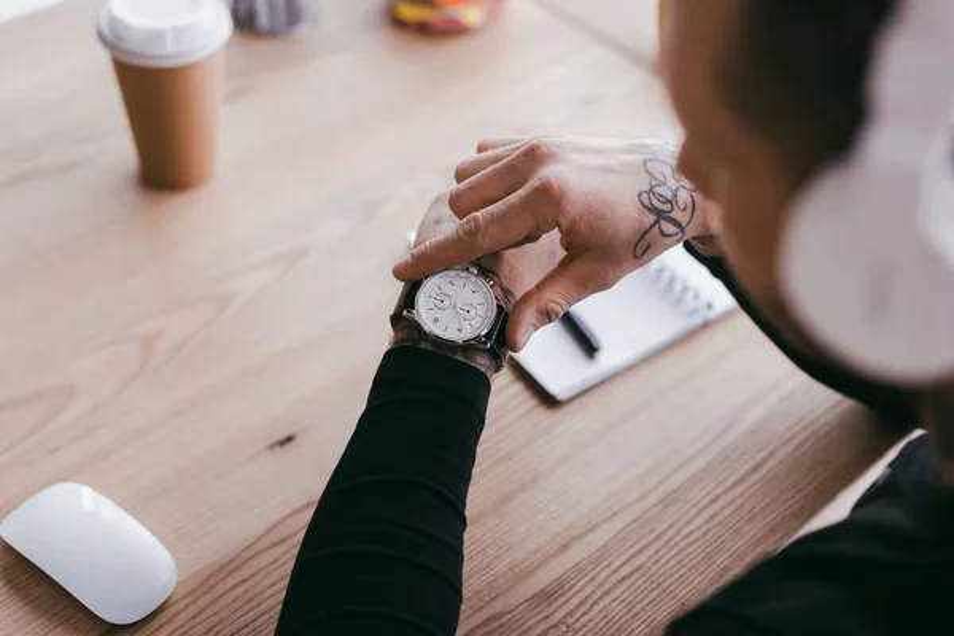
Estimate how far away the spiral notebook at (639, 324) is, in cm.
90.7
